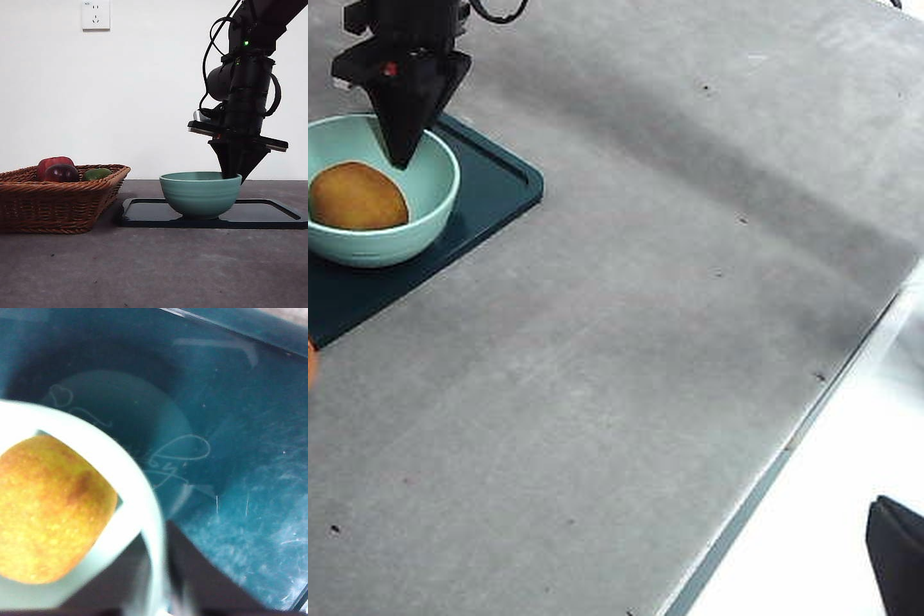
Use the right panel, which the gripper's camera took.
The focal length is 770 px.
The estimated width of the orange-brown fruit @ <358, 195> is 2.4 in.
